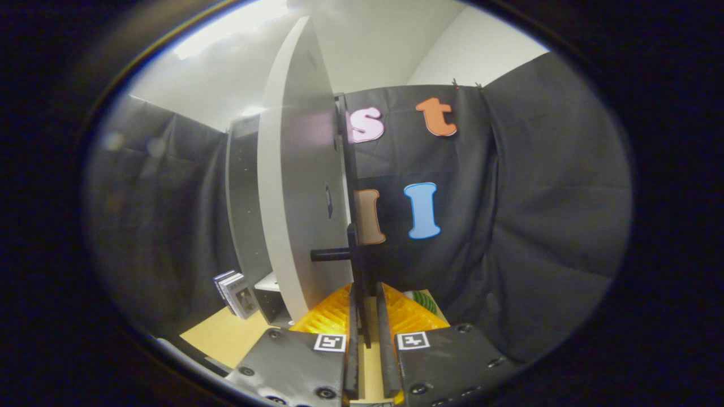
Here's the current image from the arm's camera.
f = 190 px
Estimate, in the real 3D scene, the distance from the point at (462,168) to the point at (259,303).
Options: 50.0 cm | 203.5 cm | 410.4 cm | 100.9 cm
100.9 cm
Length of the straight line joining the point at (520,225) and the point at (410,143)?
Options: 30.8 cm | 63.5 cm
63.5 cm
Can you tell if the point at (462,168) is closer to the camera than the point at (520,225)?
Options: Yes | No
No
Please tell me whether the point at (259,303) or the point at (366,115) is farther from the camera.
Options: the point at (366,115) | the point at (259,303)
the point at (366,115)
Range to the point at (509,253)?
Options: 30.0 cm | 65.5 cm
65.5 cm
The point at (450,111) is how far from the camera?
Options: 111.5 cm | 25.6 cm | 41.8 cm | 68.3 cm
68.3 cm
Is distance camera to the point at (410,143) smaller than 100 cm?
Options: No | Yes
Yes
